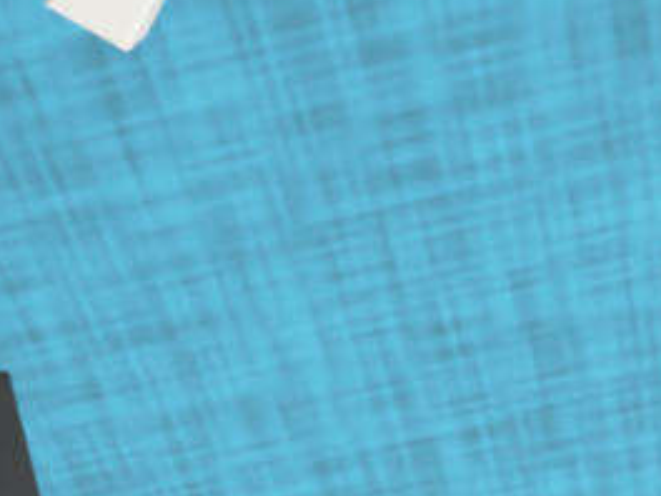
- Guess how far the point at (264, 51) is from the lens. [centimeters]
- 20.8 cm or so.
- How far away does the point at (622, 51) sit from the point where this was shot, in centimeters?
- The point at (622, 51) sits about 20.5 cm away.
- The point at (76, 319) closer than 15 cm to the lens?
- No.
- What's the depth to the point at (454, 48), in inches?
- About 8.1 in from the camera.
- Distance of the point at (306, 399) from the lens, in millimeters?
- 253 mm or so.
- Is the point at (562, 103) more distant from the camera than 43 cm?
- No.
